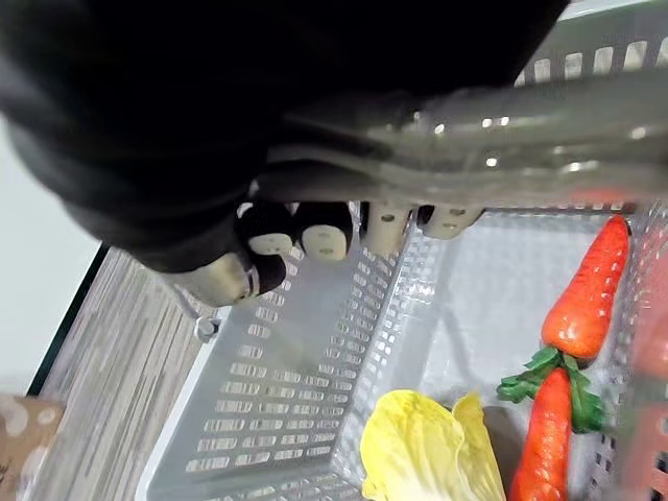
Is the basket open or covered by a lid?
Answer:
Open, no lid
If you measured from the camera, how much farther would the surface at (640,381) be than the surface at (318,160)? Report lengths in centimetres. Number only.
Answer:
7.3
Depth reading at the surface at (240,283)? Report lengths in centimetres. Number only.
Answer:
10.4
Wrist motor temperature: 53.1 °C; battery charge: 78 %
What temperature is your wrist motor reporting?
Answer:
My wrist motor is reporting 53.1 °C.
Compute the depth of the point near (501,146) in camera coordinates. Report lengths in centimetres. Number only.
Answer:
5.5
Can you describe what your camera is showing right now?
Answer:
A dark robotic hand is over a grey perforated plastic basket that holds orange-red carrots with green tops and a yellow leafy vegetable, with a wood-grain surface off to the side.
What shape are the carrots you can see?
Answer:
They are long and tapered, like narrow cones.
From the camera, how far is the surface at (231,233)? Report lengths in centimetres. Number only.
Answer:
8.5
